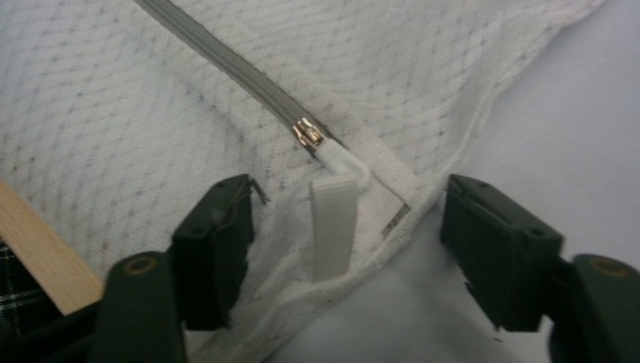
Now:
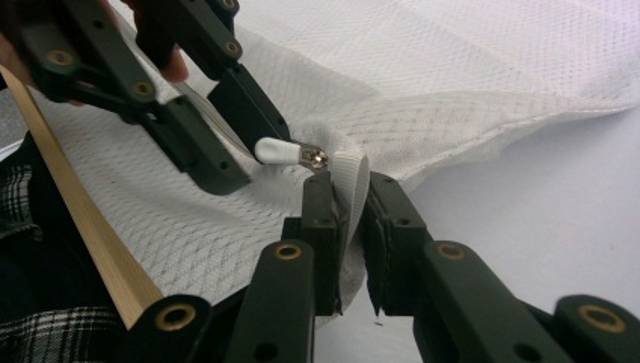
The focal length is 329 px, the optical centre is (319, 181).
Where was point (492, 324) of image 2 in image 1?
on the gripper
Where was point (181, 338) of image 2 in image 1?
on the gripper
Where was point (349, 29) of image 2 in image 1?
out of view
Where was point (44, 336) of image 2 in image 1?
out of view
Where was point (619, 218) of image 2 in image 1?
out of view
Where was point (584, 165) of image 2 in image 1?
out of view
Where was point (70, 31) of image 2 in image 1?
out of view
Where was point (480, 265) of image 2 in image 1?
on the gripper
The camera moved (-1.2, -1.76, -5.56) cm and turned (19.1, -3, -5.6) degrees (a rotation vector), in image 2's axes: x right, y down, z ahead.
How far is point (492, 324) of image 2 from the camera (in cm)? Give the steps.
Same point in image 1: it moves with the camera, so can't triangulate
Estimated depth ≈ 5.0 cm
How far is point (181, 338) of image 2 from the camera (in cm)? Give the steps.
Same point in image 1: it moves with the camera, so can't triangulate
Estimated depth ≈ 5.1 cm
